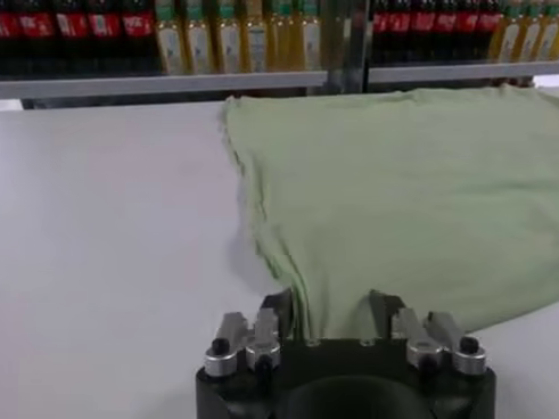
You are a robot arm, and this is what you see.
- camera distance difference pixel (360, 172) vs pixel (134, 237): 70 mm
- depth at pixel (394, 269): 268 mm
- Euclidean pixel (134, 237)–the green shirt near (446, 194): 276 mm
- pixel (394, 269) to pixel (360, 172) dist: 137 mm
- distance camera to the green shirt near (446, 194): 340 mm
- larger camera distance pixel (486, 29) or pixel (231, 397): pixel (486, 29)
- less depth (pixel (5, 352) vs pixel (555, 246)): pixel (5, 352)
